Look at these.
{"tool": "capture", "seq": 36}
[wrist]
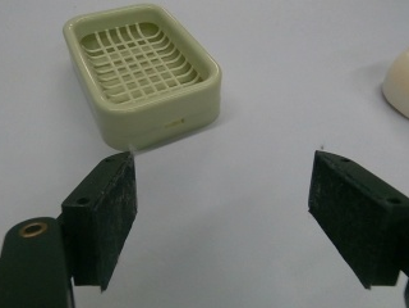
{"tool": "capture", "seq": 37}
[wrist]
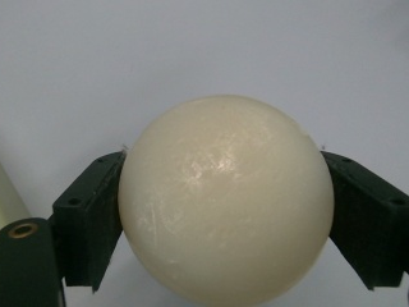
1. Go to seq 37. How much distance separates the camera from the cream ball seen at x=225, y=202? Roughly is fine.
72mm
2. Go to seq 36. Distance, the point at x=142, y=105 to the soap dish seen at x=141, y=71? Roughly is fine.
56mm
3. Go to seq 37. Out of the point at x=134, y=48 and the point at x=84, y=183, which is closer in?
The point at x=84, y=183
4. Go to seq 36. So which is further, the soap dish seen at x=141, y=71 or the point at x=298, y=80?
The point at x=298, y=80
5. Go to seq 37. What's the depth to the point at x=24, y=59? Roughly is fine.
225mm
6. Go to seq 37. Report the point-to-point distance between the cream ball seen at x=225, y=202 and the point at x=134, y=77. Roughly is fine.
176mm
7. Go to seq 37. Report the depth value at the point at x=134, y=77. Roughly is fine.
220mm
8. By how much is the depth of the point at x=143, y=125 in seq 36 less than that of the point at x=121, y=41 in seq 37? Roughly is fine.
74mm
